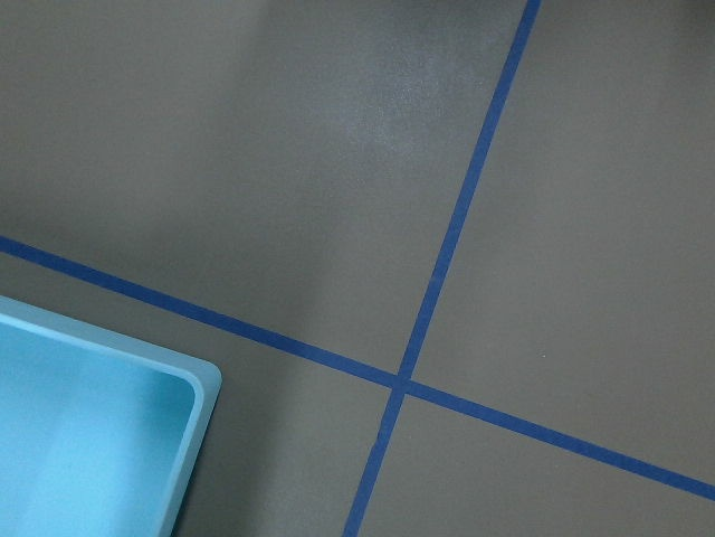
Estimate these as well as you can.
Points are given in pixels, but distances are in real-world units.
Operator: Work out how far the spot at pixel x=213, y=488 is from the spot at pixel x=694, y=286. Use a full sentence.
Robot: A straight line from the spot at pixel x=213, y=488 to the spot at pixel x=694, y=286 would be 37.8 cm long.
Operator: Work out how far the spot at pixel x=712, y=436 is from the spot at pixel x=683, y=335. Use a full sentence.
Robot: A straight line from the spot at pixel x=712, y=436 to the spot at pixel x=683, y=335 would be 7.8 cm long.
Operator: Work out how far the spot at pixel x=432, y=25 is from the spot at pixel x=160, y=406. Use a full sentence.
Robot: A straight line from the spot at pixel x=432, y=25 to the spot at pixel x=160, y=406 would be 34.0 cm long.
